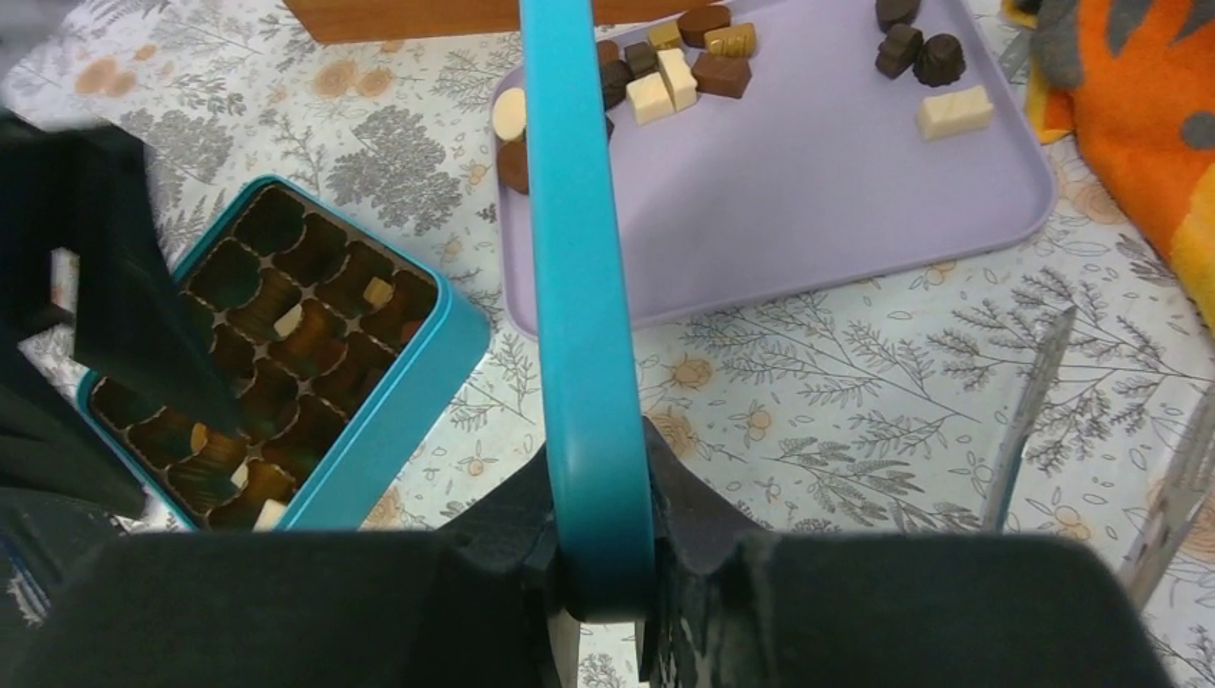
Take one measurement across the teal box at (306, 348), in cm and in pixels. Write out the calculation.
True size ≈ 18.0 cm
Edges: (173, 509), (392, 247)
Apparent size = sqrt((392 - 173)^2 + (509 - 247)^2) = 341 px
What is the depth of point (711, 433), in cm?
32.7
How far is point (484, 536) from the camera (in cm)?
7.6
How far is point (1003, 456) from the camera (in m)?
0.291
